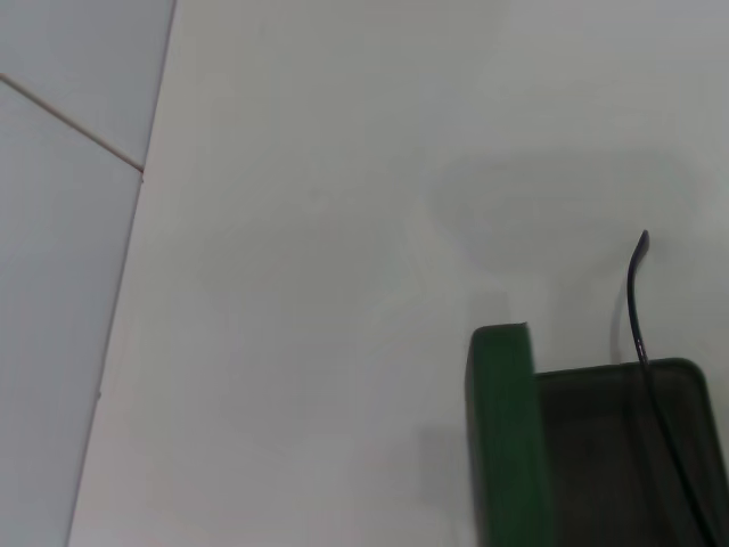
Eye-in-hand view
What depth does the camera see the point at 31,425 at?
(a) 99 cm (b) 20 cm (c) 35 cm (d) 59 cm
=> c
camera to the tray near 603,456 distance pls
(a) 136 cm (b) 24 cm (c) 43 cm (d) 76 cm
=> b
From where this photo was taken, how far away is the point at 647,512?
(a) 12 cm (b) 23 cm
=> b
Guess how far the point at 695,407 is from the lens.
(a) 23 cm (b) 11 cm
=> a
Roughly how far is the tray near 603,456 from the point at 457,324 in the actual scene?
(a) 3 cm (b) 5 cm (c) 2 cm (d) 8 cm
=> d
What's the distance to the point at 629,396 from the camera position?
(a) 67 cm (b) 24 cm (c) 40 cm (d) 111 cm
=> b
How long would a straight line from the point at 647,512 to the point at 629,396 be?
(a) 2 cm (b) 4 cm
=> b
